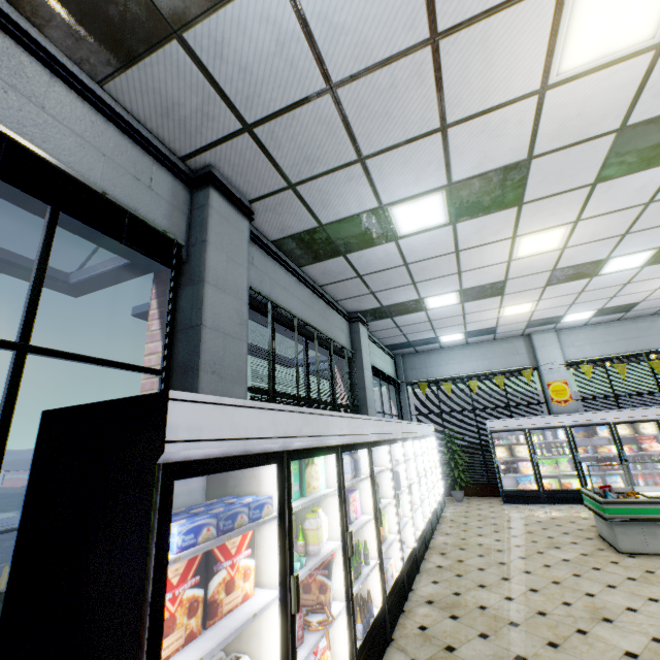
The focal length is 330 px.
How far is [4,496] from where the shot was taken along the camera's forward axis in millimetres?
23453

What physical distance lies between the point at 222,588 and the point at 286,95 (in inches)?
146

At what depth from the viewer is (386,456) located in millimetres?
4906

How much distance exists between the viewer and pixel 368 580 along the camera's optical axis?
3.66 meters

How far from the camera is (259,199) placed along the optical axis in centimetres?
420

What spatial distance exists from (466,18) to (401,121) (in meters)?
0.90

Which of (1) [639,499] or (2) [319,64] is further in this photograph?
(1) [639,499]

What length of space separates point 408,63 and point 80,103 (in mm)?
2677

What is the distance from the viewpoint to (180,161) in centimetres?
356

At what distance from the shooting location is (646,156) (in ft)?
13.0

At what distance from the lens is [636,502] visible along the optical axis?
532cm

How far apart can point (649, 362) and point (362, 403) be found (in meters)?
8.89

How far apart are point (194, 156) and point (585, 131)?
13.8ft

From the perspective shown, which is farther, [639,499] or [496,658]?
[639,499]

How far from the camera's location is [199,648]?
4.91ft

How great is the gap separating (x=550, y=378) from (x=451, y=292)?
5801 mm

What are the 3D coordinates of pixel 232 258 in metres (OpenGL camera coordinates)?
(-1.08, 0.80, -3.67)

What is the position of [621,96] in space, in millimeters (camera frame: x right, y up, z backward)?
(2826, 2266, -3201)

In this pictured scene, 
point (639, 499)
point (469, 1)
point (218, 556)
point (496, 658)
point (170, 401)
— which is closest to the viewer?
point (170, 401)

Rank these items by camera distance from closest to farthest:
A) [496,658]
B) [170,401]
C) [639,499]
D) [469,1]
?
[170,401], [469,1], [496,658], [639,499]

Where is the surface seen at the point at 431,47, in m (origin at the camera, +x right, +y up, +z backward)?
(0.83, 2.29, -2.68)

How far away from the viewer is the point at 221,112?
3082 millimetres

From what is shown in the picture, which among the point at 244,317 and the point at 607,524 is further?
the point at 607,524
